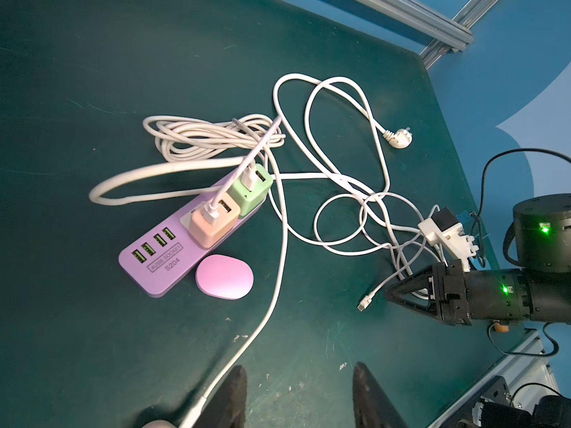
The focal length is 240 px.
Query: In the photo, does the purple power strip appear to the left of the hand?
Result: yep
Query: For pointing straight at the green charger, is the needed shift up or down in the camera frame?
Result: up
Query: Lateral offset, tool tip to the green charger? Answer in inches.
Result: left 1.9 inches
